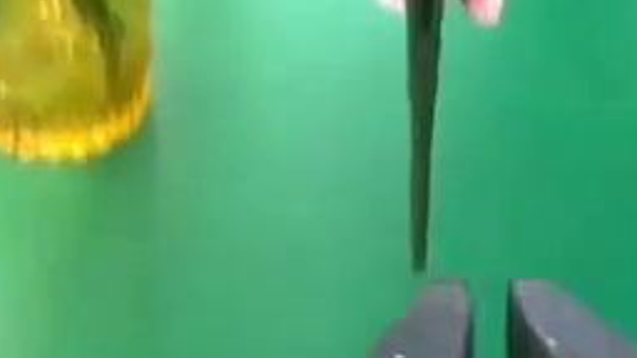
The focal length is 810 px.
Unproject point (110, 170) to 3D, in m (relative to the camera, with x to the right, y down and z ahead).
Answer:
(-0.065, -0.003, 0.267)

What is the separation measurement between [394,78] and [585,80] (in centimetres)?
8.6

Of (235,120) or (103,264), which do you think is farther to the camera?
(235,120)

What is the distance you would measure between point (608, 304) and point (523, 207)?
0.149ft

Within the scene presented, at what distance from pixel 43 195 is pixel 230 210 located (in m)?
0.056

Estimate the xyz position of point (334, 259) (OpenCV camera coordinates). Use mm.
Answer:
(6, 26, 260)

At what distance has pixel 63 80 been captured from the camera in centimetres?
24.1

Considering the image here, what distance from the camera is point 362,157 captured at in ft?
0.942

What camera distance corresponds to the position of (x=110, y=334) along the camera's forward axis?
23.3cm

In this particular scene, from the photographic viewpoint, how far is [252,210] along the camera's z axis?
0.874ft

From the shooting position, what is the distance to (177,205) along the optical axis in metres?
0.263

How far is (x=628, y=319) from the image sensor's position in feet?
0.865

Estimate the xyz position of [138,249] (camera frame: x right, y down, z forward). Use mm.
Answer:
(-53, 21, 251)

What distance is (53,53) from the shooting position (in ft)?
0.760

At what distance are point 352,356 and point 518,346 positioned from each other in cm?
15.6

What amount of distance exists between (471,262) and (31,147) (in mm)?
144

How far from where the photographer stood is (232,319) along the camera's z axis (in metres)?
0.242

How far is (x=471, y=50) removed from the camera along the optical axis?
1.088 feet
